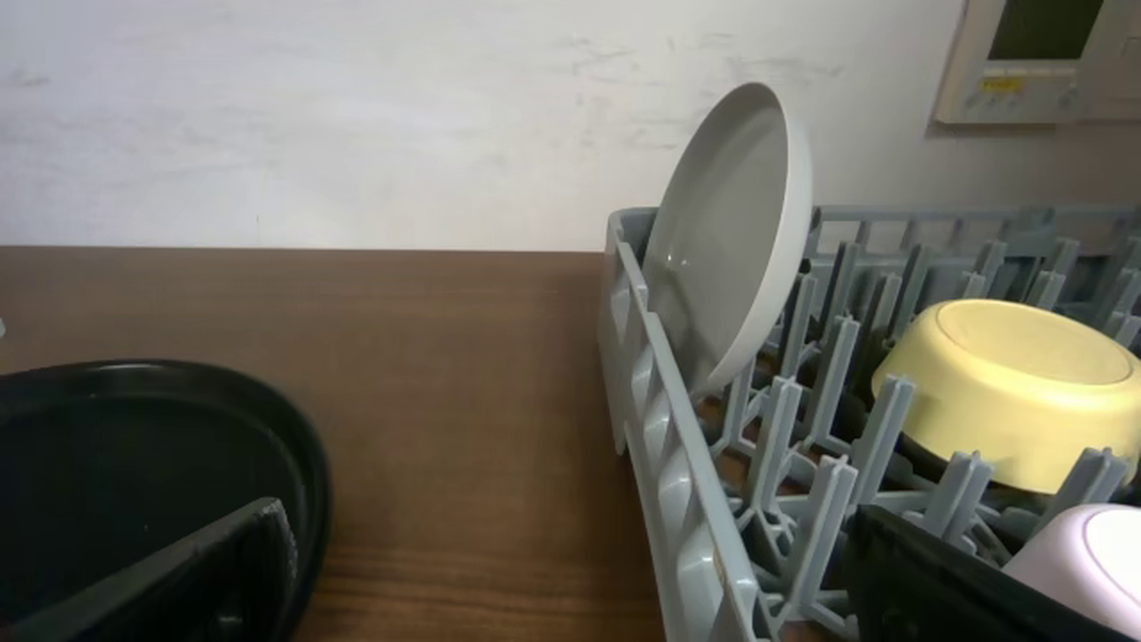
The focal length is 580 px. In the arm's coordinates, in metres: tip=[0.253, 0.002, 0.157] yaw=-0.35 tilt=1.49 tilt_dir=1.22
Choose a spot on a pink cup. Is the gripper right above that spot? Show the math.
Pink cup: at (1088, 553)
Spot straight below the gripper: below the picture
Gap right in the picture: about 0.145 m
Gap up in the picture: about 0.043 m
Picture right, in the arm's axes = (cos(yaw), sin(yaw)) = (cos(-0.35), sin(-0.35)) = (0.939, -0.343)
Picture up, in the arm's axes = (-sin(yaw), cos(yaw)) = (0.343, 0.939)
Move = gap right * picture right + gap up * picture up = 0.145 * (0.939, -0.343) + 0.043 * (0.343, 0.939) = (0.151, -0.009) m
New position = tip + move = (0.253, 0.002) + (0.151, -0.009) = (0.404, -0.007) m
Length of the move = sqrt(0.151^2 + (-0.009)^2) = 0.151 m
Lined up (within 0.02 m)? 0.151 >= 0.02, so no
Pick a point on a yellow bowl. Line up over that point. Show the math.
Yellow bowl: at (1017, 382)
Spot straight below the gripper: below the picture
Gap right in the picture: about 0.200 m
Gap up in the picture: about 0.145 m
Picture right, in the arm's axes = (cos(yaw), sin(yaw)) = (cos(-0.35), sin(-0.35)) = (0.939, -0.343)
Picture up, in the arm's axes = (-sin(yaw), cos(yaw)) = (0.343, 0.939)
Move = gap right * picture right + gap up * picture up = 0.200 * (0.939, -0.343) + 0.145 * (0.343, 0.939) = (0.238, 0.068) m
New position = tip + move = (0.253, 0.002) + (0.238, 0.068) = (0.491, 0.070) m
Length of the move = sqrt(0.238^2 + 0.068^2) = 0.248 m
Lined up before moving (within 0.02 m)? 0.248 >= 0.02, so no
